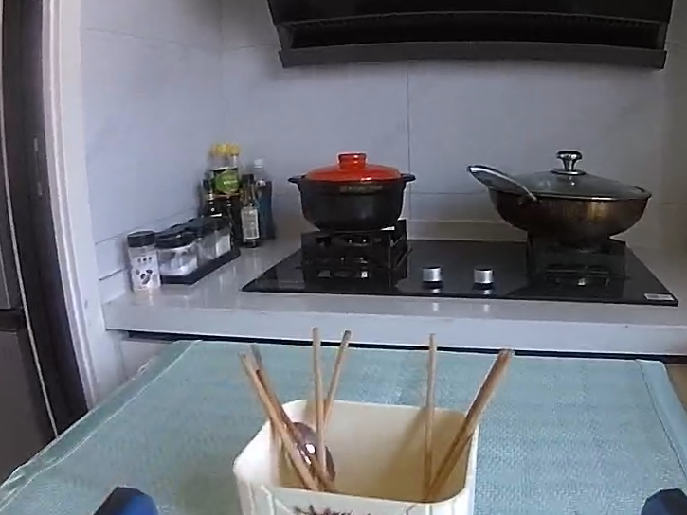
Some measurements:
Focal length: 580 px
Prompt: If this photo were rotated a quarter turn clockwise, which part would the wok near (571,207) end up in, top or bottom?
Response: bottom

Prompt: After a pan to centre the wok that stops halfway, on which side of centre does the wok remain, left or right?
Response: right

